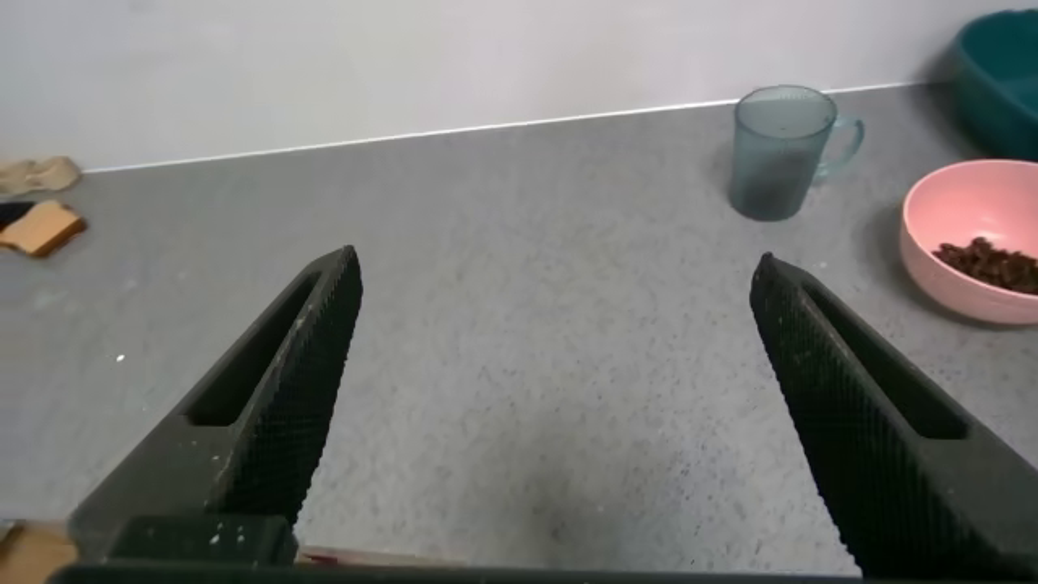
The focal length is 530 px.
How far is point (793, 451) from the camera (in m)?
0.394
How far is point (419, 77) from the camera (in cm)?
69.6
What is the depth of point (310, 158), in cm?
79.1
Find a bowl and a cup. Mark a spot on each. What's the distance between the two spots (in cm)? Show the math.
Bowl: pixel (969, 227), depth ~ 45.8 cm
Cup: pixel (785, 148), depth ~ 45.9 cm
Difference across the image ~ 17.7 cm
Depth difference = 45.9 - 45.8 = 0.1 cm
Straight-line distance = sqrt(difference across the image**2 + depth difference**2) = sqrt(17.7**2 + 0.1**2) = 17.7 cm
